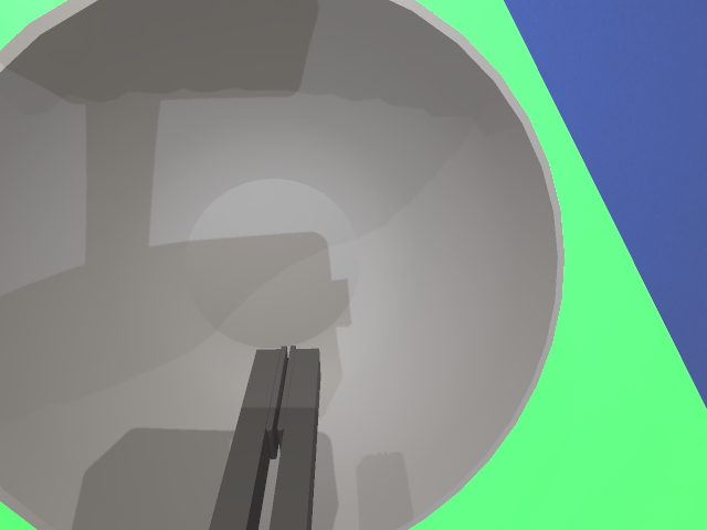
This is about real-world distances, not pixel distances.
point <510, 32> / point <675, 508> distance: 0.352 metres.
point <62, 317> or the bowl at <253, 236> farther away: The bowl at <253, 236>.
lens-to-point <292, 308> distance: 0.200 metres.
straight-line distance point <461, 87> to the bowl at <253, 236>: 0.104 metres.
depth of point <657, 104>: 1.021 metres.
